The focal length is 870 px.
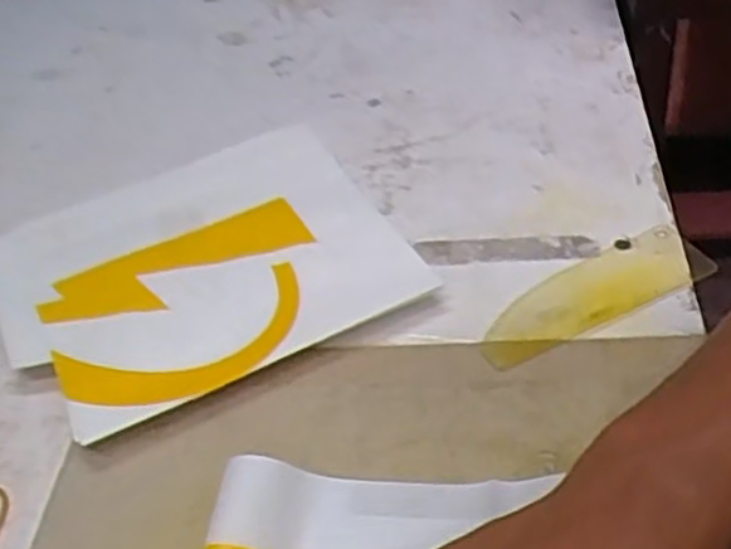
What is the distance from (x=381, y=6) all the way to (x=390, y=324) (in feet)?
1.200

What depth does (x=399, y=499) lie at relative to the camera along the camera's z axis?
13.53 inches

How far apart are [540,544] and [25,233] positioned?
352mm

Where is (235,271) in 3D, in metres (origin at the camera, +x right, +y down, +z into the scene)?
(-0.066, -0.002, 0.448)

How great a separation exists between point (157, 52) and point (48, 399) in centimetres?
36.4

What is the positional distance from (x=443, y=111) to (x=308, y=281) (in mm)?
188

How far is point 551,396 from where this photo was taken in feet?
1.220

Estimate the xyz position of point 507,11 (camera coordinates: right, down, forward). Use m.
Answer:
(0.109, -0.202, 0.666)

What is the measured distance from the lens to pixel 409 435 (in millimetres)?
367

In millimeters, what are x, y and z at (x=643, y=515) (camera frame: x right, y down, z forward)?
(83, 72, 256)

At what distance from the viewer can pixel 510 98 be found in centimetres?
55.7

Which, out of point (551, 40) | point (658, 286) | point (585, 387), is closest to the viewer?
point (585, 387)

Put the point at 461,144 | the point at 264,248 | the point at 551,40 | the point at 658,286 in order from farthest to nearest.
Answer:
the point at 551,40
the point at 461,144
the point at 264,248
the point at 658,286

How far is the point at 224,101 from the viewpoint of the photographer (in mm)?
593

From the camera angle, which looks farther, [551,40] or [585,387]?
[551,40]

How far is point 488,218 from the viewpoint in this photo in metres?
0.468

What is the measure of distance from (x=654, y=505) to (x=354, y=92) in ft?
1.318

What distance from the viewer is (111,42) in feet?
2.383

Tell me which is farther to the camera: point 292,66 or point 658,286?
point 292,66

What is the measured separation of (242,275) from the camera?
0.446m

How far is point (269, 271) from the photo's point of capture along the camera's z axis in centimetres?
44.6

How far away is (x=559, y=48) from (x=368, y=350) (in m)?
0.310

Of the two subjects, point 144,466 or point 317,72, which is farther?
point 317,72
